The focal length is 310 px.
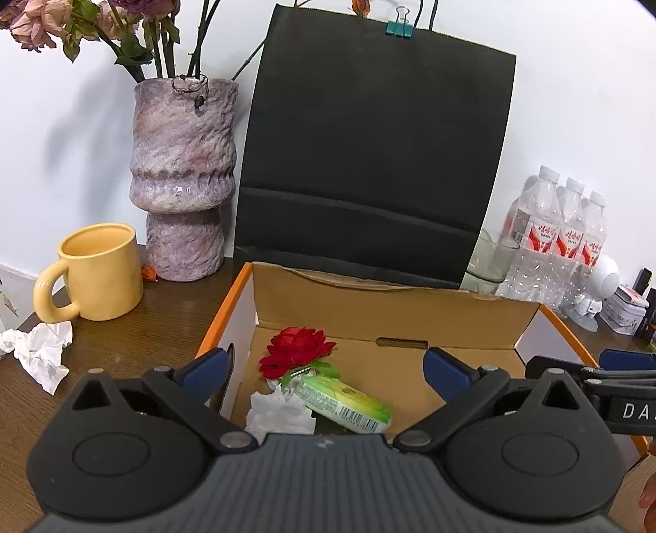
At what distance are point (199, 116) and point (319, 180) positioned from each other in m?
0.141

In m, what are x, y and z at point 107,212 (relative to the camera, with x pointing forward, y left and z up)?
(0.424, 0.381, 0.107)

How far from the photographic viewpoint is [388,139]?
26.8cm

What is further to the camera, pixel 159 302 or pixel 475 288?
pixel 475 288

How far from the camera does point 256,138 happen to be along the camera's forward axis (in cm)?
26.9

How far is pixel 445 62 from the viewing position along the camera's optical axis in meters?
0.228

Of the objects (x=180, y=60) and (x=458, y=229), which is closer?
(x=458, y=229)

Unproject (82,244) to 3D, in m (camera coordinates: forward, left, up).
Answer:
(0.270, 0.283, 0.035)

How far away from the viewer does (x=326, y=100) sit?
10.06 inches

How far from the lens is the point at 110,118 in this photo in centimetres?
35.3

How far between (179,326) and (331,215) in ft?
0.627

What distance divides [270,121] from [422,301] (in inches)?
8.89

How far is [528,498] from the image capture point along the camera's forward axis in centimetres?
3.4

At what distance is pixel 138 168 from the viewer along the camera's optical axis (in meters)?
0.269

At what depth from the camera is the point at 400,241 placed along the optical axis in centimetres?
30.9

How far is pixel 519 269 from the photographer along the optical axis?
0.382m

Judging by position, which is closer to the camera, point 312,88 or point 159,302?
point 312,88

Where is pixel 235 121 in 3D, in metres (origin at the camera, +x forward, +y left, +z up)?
(0.348, 0.118, 0.198)

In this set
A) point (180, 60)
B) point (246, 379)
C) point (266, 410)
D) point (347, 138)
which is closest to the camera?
point (266, 410)

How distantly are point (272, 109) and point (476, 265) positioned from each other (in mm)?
309

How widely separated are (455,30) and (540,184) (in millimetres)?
246

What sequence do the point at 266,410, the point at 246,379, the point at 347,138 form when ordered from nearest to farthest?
the point at 266,410, the point at 246,379, the point at 347,138

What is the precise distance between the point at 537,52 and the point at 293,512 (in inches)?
21.16
